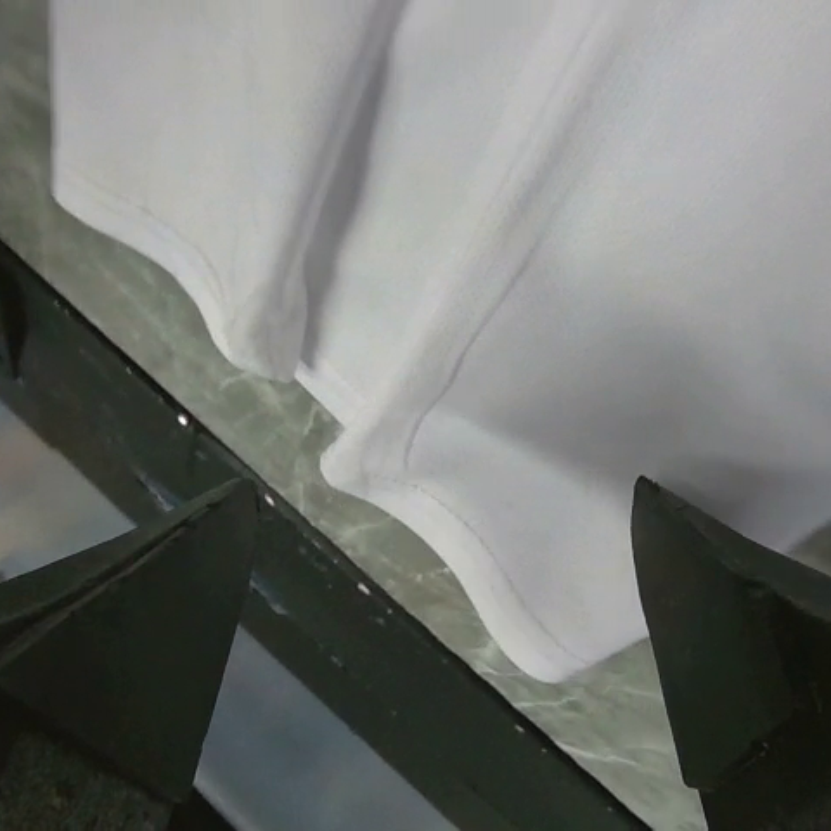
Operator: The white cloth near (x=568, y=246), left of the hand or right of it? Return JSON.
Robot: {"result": "right"}
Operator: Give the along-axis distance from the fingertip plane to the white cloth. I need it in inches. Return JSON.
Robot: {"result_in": 1.4}
